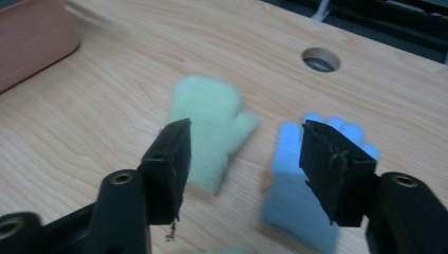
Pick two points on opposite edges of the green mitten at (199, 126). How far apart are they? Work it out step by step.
True size ≈ 7.4 cm
Endpoints: (170, 109), (237, 150)
Size in the image = sqrt((237 - 170)^2 + (150 - 109)^2) = 79 px
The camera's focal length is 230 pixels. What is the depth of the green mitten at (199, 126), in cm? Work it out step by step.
Distance = focal length * true size / size in the image = 230 * 7.4 / 79 = 21.5 cm
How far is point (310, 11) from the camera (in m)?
1.511
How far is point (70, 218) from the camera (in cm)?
6.3
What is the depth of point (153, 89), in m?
0.256
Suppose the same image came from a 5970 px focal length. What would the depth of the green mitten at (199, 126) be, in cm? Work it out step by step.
Distance = focal length * true size / size in the image = 5970 * 7.4 / 79 = 559.2 cm
